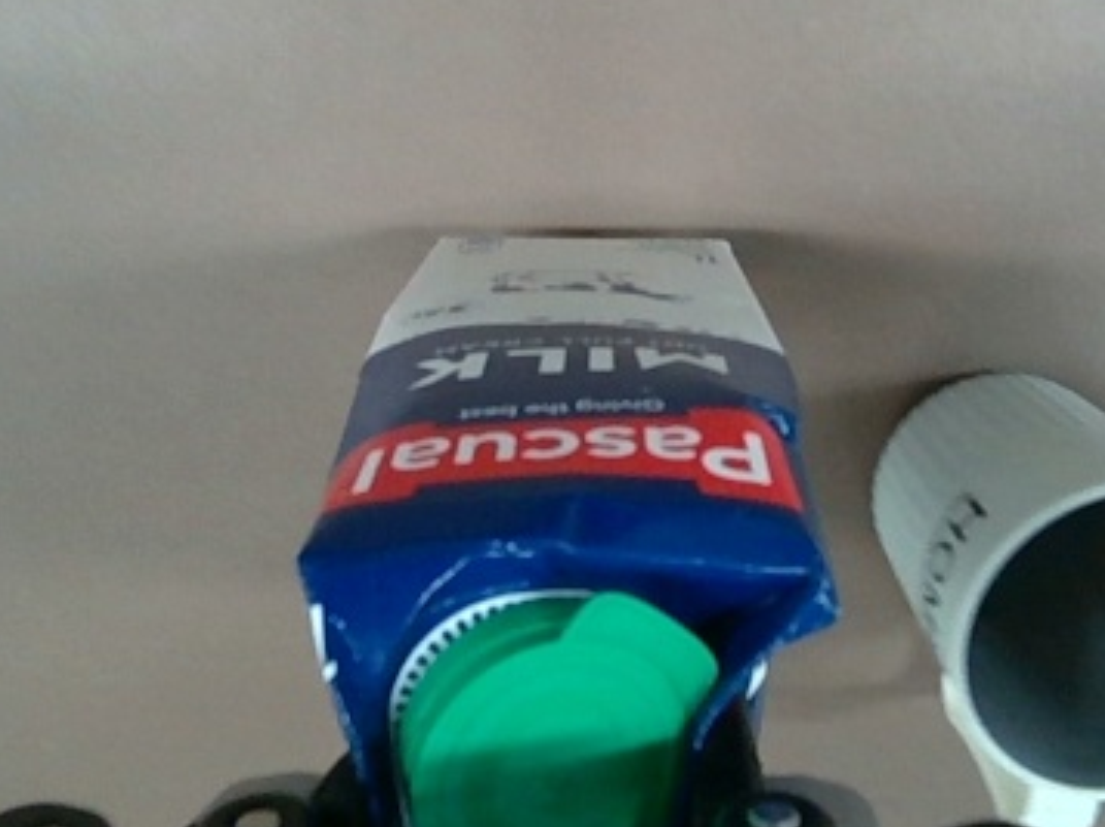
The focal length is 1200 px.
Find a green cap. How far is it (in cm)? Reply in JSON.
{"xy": [543, 723], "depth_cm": 11.5}
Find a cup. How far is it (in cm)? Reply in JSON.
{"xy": [995, 484], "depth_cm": 29.4}
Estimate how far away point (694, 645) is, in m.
0.119
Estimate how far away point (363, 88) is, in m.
0.331
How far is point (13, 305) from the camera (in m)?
0.342
